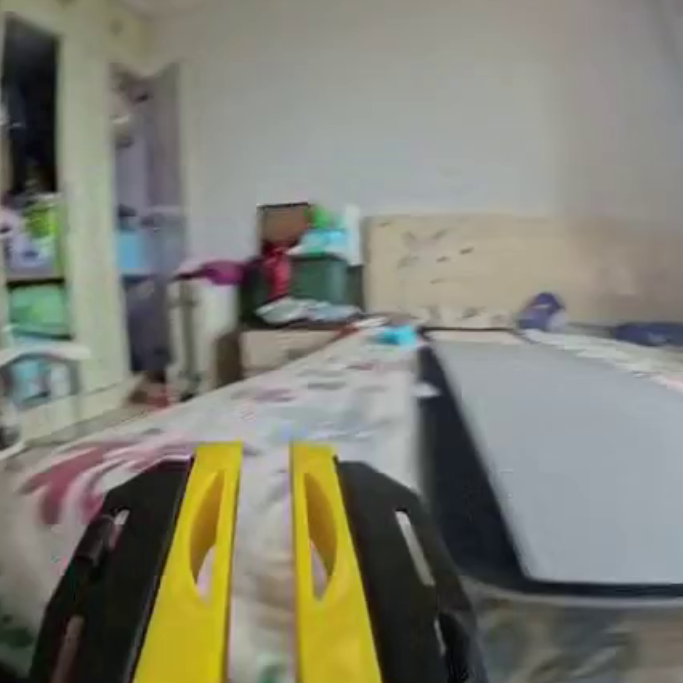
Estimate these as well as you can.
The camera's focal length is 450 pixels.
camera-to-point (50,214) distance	2.51 metres.
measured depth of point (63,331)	2.58 metres.
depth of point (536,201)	3.11 metres.
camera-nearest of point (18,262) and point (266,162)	Point (18,262).
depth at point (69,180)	2.61 metres.
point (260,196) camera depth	3.33 metres.
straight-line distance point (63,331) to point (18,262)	0.55 metres.
